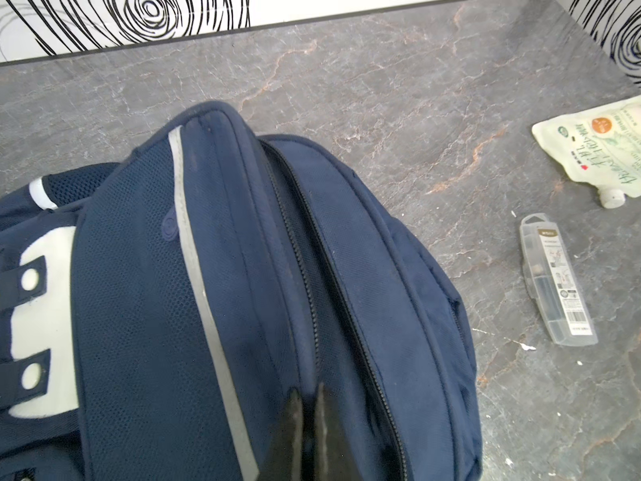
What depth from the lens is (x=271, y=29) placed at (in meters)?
0.431

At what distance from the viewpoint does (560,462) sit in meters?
0.256

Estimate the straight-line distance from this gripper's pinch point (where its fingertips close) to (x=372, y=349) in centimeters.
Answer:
4.1

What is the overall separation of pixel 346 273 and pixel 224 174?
76mm

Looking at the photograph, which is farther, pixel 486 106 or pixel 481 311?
pixel 486 106

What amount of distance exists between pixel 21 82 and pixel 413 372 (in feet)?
1.832

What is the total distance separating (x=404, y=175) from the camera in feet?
1.165

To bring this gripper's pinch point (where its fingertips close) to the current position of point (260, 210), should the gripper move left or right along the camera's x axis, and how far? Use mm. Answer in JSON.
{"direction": "left", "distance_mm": 21}

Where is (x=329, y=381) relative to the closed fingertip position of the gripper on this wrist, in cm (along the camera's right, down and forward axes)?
(0.8, 0.4, 2.0)

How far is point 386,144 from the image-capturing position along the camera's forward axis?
0.371 meters

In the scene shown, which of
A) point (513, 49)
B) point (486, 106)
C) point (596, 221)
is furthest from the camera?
point (513, 49)

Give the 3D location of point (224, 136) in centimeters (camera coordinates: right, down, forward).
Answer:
(-4.8, -4.8, 13.3)

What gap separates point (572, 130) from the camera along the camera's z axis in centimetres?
40.5

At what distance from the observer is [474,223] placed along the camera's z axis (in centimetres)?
34.0

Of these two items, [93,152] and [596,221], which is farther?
[596,221]

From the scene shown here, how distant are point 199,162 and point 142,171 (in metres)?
0.045

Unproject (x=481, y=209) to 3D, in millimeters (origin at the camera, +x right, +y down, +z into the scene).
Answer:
(203, -36, 348)

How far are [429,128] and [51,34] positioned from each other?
56.2 centimetres

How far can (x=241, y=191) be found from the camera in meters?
0.121

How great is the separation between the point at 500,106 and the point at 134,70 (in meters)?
0.538

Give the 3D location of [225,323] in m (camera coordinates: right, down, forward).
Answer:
(-0.044, 0.036, 0.121)

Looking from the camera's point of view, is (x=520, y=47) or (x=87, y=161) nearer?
(x=87, y=161)

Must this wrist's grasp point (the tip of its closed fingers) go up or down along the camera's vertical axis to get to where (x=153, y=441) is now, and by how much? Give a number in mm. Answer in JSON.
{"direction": "down", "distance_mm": 38}

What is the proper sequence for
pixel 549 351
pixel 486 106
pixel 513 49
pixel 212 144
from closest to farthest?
1. pixel 212 144
2. pixel 549 351
3. pixel 486 106
4. pixel 513 49

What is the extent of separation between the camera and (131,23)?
0.403 m

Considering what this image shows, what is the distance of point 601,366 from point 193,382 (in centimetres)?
39.9

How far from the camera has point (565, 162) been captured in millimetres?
380
